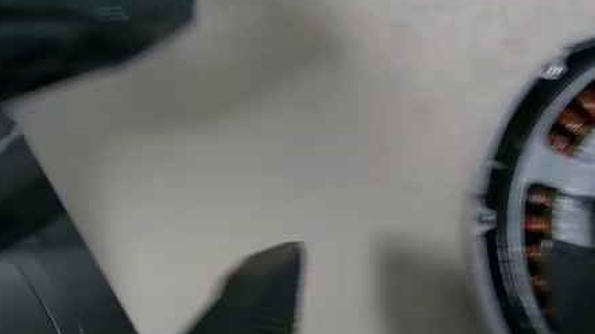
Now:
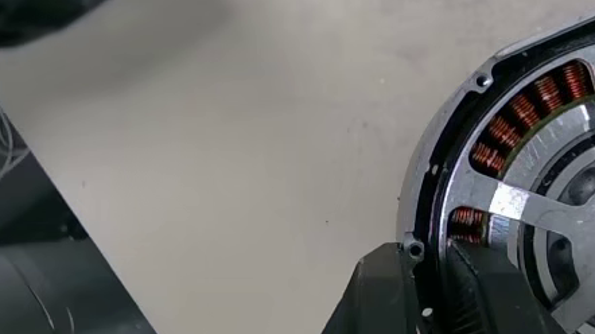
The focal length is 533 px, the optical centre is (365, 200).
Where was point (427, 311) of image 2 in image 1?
on the gripper
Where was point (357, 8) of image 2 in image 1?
[453, 76]
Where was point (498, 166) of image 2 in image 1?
moved
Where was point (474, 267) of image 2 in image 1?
on the gripper
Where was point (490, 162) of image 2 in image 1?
moved
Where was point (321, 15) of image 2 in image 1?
[412, 80]
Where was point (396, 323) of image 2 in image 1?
on the gripper
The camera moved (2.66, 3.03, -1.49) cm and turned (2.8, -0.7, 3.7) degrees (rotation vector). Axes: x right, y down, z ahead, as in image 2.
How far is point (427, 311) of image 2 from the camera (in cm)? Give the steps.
Match in image 1: it moves with the camera, so can't triangulate
Estimated depth ≈ 9.6 cm
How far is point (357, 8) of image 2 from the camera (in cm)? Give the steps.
Match in image 1: (453, 76)
Lens distortion: small
Corrected for the turn = (453, 76) rotated by (-2.8, 0.7, -3.7) degrees = (451, 97)
Parallax in x = 451 − 357 = 94 px
Pixels from centre = 451 − 365 = 86 px
Depth = (focal length × move right − pixels from centre × move ahead) / parallax = (533 × 2.66 − 86 × (-1.49)) / 94 = (1417.78 − (-128.14)) / 94 = 1545.92 / 94 = 16.4 cm
